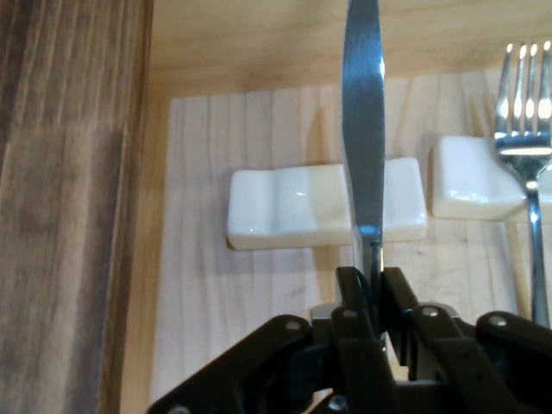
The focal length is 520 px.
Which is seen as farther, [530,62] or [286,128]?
[286,128]

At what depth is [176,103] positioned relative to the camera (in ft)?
1.107

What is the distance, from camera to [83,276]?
183 millimetres

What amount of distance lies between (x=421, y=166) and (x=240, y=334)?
13.9 centimetres

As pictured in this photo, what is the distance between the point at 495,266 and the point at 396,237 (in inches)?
2.05

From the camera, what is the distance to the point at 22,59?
22.3 centimetres

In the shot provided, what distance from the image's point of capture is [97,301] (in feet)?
0.586

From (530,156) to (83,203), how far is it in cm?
21.3

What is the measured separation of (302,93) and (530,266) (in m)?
0.163

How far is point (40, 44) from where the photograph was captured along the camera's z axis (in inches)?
8.87

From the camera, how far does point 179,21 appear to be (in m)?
0.279

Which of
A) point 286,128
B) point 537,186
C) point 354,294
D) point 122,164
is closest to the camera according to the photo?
point 354,294

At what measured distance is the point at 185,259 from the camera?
29.9cm

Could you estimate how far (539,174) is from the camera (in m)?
0.264

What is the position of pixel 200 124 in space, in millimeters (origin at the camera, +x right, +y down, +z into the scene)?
(-48, -52, 330)

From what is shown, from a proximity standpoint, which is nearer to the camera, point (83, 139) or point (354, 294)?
point (354, 294)

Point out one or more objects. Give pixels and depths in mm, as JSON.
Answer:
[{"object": "fork", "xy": [526, 103], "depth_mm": 266}]

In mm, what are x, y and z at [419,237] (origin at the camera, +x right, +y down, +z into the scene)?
(76, 17, 279)
